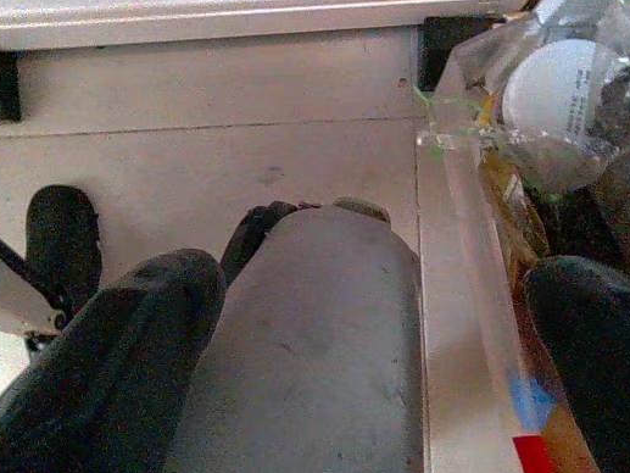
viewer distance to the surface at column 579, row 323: 3 in.
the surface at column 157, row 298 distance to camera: 3 in.
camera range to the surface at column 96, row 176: 21 in.
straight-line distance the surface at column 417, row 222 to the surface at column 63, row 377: 18 in.
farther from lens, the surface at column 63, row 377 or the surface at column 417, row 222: The surface at column 417, row 222.
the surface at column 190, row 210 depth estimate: 21 in.
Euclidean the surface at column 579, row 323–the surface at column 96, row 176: 21 in.
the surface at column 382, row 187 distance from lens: 20 in.
